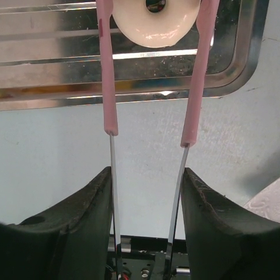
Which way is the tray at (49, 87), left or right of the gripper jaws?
left

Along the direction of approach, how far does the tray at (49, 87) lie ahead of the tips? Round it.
12 cm

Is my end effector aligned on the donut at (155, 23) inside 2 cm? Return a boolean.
false

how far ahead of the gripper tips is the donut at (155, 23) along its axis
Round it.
9 cm

